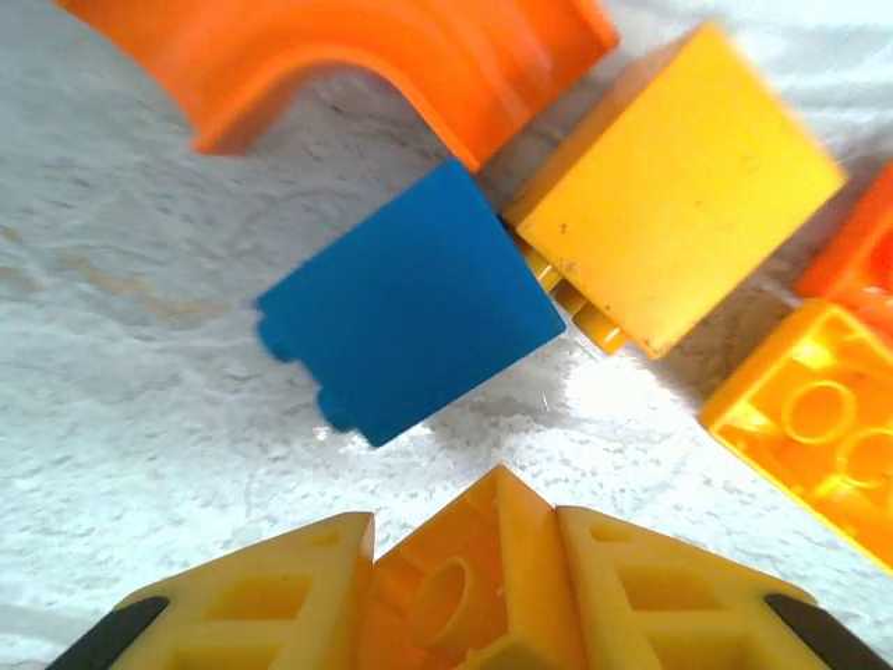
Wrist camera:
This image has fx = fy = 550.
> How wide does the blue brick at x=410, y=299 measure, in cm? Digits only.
3.8
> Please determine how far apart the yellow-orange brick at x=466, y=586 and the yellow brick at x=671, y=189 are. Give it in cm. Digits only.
6.4
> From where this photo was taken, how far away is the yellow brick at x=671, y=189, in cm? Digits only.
8.0
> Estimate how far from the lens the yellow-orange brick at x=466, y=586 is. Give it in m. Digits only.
0.074
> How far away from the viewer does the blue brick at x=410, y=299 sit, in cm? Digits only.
8.4
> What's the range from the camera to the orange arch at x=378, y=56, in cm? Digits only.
8.9
